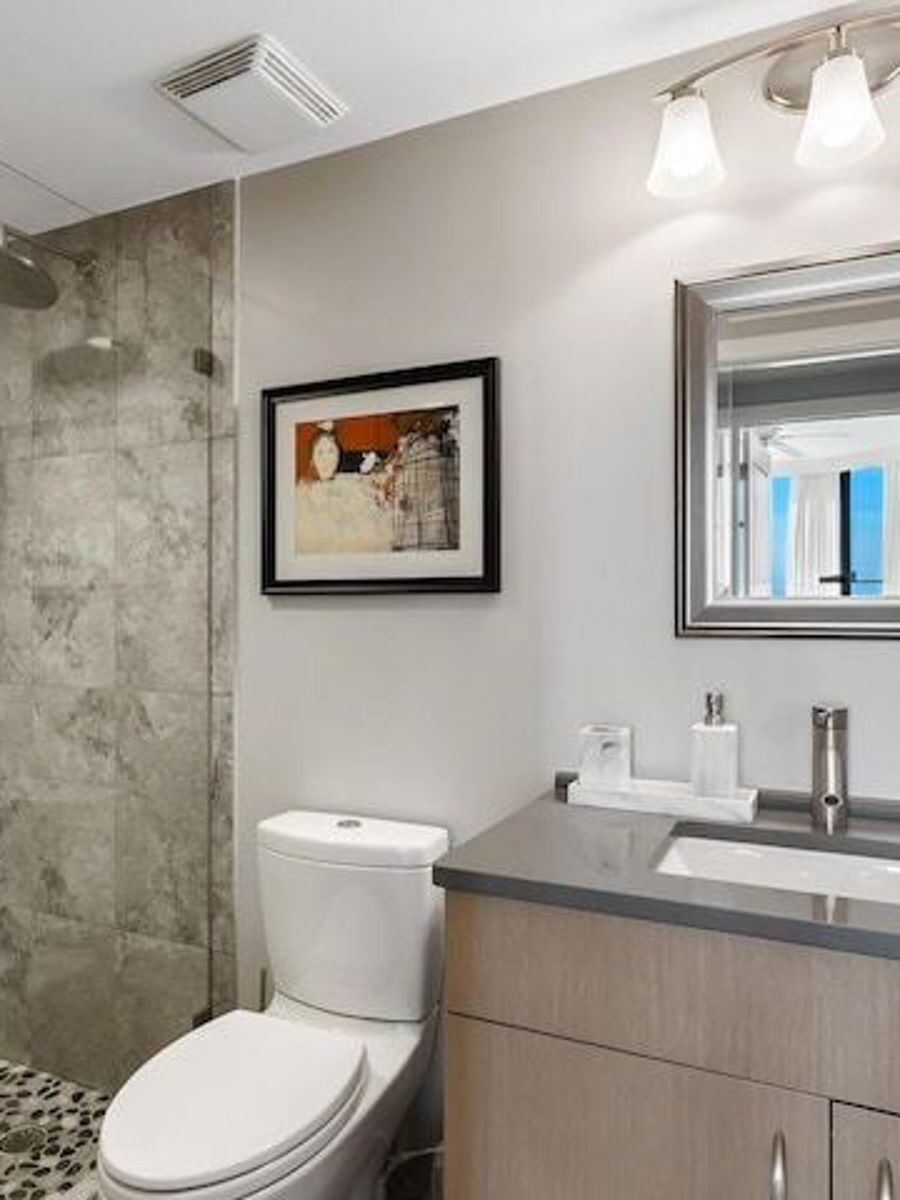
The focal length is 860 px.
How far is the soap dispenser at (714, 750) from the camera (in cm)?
150.2
